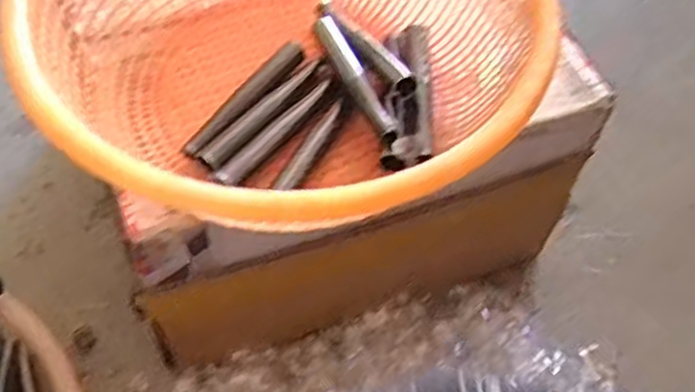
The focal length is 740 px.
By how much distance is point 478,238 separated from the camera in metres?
1.100

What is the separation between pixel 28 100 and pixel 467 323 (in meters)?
0.529

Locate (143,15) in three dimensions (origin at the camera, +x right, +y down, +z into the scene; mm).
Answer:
(-189, -167, 672)

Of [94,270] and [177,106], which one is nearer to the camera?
[177,106]

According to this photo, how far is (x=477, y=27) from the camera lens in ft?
2.125

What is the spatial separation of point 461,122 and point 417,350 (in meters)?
0.272

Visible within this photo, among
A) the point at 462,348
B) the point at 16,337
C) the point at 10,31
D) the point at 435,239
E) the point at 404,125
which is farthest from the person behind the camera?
the point at 435,239

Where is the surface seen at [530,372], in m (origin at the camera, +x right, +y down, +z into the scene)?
(0.187, 0.180, 0.775)

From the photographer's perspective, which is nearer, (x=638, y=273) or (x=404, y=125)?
(x=404, y=125)

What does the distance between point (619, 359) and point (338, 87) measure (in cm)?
46.3

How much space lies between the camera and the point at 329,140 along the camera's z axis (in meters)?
0.613

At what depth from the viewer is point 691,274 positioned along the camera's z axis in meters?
0.888

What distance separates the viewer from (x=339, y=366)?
2.409 ft

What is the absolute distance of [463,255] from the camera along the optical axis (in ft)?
3.725

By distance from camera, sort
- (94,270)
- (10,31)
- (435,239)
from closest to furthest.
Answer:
1. (10,31)
2. (94,270)
3. (435,239)

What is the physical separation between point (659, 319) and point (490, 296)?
0.215 metres

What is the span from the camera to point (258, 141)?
0.618 meters

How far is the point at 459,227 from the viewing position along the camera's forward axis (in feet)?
3.639

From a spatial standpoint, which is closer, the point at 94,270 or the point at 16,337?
the point at 16,337

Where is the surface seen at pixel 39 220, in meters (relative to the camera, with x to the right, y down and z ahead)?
(-0.372, 0.029, 0.888)

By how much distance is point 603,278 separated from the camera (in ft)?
3.030

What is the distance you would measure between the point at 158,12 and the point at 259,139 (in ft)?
0.571

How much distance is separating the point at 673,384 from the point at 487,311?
25.3cm
